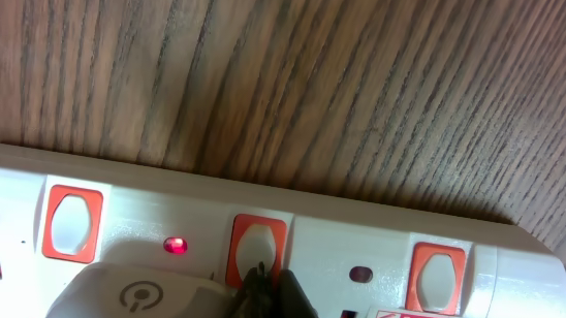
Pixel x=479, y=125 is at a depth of 10.8 cm.
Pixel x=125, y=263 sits 9.6 cm from the camera.
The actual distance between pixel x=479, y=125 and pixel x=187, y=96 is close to 9.4 cm.
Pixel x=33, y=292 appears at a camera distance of 9.9 cm.
